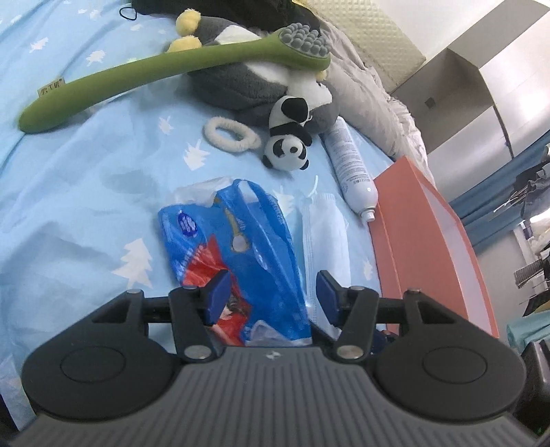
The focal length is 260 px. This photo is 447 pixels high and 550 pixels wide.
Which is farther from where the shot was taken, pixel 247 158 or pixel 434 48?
pixel 434 48

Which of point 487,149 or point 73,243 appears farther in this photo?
point 487,149

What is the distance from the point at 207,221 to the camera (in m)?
0.183

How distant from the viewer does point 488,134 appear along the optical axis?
1515 mm

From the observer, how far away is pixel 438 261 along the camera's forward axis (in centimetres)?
30.2

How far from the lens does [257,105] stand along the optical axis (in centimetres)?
34.7

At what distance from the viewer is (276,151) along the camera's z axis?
330 millimetres

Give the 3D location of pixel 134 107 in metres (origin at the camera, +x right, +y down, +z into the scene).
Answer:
(-0.157, -0.122, 0.239)

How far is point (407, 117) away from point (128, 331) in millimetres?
1486

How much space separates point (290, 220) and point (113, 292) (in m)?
0.213

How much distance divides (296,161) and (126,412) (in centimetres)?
32.6

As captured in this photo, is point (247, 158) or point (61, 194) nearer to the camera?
point (61, 194)

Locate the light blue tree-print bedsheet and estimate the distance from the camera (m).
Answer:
(85,206), 0.162 m

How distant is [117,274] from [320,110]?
14.75 inches

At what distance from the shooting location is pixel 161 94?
11.13 inches

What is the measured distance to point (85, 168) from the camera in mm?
174

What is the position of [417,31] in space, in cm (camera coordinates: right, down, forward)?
(114.3, -147.1, 141.1)

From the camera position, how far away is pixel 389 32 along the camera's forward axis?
1.447 meters
